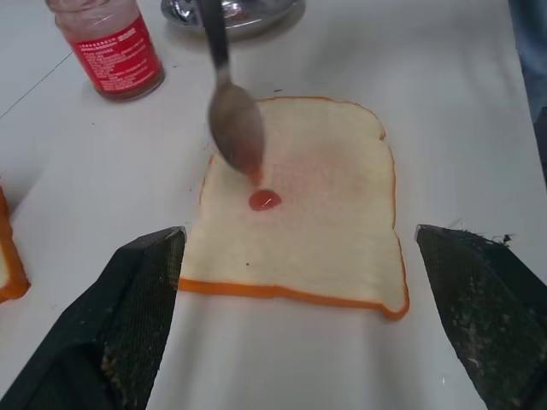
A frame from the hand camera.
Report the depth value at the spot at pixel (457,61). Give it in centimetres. 24.2 cm
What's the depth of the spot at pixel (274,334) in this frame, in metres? 0.146 m
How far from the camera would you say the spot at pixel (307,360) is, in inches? 5.4 in
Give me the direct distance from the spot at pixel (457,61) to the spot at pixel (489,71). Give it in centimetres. 2.2 cm
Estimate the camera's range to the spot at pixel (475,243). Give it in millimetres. 78 mm
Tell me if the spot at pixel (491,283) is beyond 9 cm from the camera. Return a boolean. false
